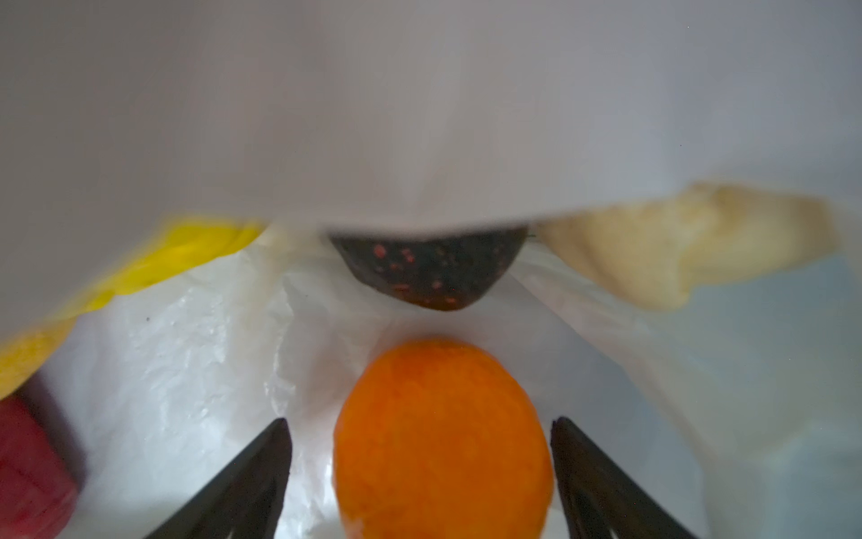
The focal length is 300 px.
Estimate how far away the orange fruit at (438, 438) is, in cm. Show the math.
Physical size ~ 6.0 cm
Edge pixels: (334, 438), (545, 438)
Size in pixels = 545 - 334 = 211 px
Distance = focal length * physical size / size in pixels = 300 * 6.0 / 211 = 8.5 cm
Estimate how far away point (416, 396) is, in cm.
8.3
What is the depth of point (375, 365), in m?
0.098
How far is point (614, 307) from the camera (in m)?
0.118
